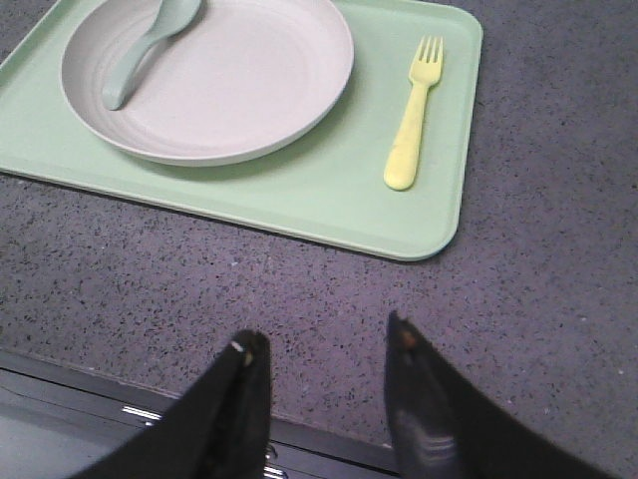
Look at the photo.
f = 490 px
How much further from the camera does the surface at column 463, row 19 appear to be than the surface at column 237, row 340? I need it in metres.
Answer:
0.339 m
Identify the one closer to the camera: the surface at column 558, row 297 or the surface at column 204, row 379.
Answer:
The surface at column 204, row 379
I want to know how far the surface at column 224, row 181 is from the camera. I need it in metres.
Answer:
0.355 m
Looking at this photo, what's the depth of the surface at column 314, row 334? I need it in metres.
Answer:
0.296 m
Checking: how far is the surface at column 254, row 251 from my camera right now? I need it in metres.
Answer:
0.327 m
